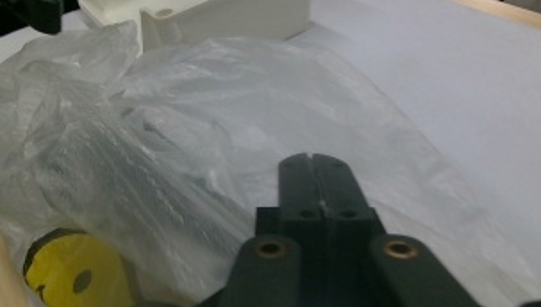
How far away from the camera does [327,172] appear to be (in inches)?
4.33

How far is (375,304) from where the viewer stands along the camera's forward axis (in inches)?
2.62

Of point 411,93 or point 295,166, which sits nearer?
point 295,166

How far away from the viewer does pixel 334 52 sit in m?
0.402

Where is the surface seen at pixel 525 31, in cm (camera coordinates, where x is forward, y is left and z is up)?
(39.0, -25.9, 12.4)

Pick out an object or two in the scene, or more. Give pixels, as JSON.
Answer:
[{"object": "bag", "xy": [166, 127]}]

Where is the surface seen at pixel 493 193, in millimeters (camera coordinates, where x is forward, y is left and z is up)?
(260, -152, -27)

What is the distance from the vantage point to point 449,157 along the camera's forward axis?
0.942 ft

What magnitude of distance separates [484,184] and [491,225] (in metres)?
0.040

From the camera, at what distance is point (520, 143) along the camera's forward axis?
288 millimetres

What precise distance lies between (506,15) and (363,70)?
18.4cm

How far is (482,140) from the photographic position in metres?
0.296

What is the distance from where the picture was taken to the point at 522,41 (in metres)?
0.378

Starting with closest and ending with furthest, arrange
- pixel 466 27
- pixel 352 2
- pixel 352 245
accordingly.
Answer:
pixel 352 245 → pixel 466 27 → pixel 352 2

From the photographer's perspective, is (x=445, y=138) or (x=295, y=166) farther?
(x=445, y=138)

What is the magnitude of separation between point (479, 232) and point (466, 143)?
0.088 m

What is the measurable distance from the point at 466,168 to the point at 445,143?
28 millimetres

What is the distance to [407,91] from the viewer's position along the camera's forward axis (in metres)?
0.345
